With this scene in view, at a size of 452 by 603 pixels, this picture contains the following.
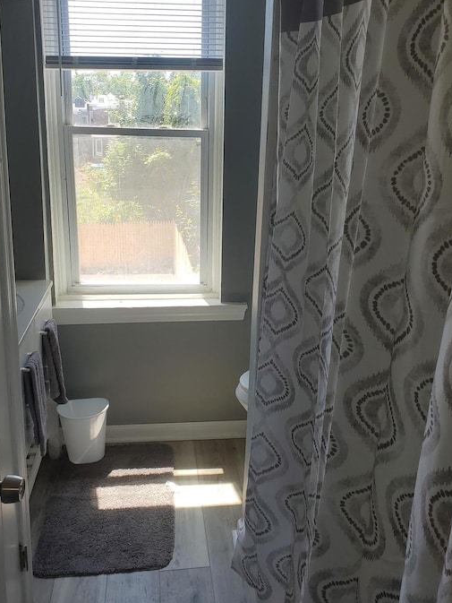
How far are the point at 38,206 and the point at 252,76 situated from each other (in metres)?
1.14

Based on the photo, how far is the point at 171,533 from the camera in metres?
2.31

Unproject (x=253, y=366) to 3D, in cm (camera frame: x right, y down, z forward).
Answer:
(9, 21, 185)

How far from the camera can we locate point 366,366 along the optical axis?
101 centimetres

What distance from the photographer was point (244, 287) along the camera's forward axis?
2.83m

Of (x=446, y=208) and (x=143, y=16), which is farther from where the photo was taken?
(x=143, y=16)

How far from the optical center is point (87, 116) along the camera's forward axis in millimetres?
2617

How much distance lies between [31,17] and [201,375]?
5.95 ft

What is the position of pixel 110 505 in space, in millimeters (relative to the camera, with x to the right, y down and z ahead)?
(-487, 859, 2457)

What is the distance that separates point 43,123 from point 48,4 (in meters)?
0.50

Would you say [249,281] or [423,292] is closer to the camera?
[423,292]

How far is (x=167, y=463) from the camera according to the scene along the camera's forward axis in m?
2.77

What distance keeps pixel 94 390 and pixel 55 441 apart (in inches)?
11.6

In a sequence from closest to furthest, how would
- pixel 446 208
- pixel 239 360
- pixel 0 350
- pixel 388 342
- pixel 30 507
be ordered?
pixel 446 208, pixel 388 342, pixel 0 350, pixel 30 507, pixel 239 360

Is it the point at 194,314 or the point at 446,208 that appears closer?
the point at 446,208

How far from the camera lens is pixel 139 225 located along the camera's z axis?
278 centimetres

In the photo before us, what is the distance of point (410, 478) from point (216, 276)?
1997mm

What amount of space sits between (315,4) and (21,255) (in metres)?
1.83

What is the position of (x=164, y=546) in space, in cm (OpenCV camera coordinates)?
(-24, 94, 224)

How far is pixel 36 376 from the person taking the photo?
212 centimetres

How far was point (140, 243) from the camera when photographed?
2.81m

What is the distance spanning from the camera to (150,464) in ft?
9.06

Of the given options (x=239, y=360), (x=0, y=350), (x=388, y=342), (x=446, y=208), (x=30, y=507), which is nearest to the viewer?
(x=446, y=208)
